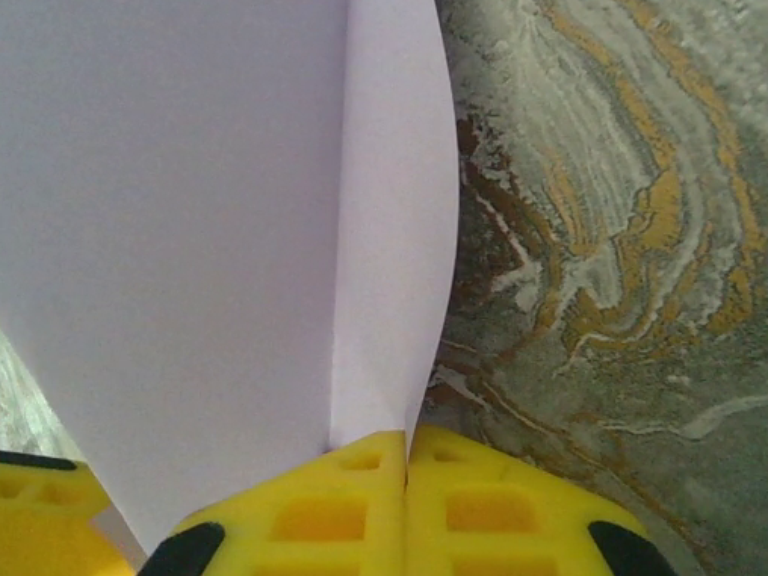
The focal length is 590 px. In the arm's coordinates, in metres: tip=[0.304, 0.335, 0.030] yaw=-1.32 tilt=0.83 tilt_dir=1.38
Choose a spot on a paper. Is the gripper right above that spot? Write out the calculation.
Paper: at (188, 159)
Where the gripper would land: (453, 433)
Offset right in the image ≈ -0.034 m
Offset up in the image ≈ 0.048 m
Image right, in the arm's axes = (cos(yaw), sin(yaw)) = (cos(-1.32), sin(-1.32)) = (0.248, -0.969)
Image up, in the arm's axes = (-sin(yaw), cos(yaw)) = (0.969, 0.248)
Move = offset right × image right + offset up × image up = -0.034 × (0.248, -0.969) + 0.048 × (0.969, 0.248) = (0.038, 0.045) m
Goal = tip + move = (0.304, 0.335) + (0.038, 0.045) = (0.342, 0.380) m
Length of the move = √(0.038² + 0.045²) = 0.059 m
Lined up (within 0.02 m)? 0.059 ≥ 0.02, so no
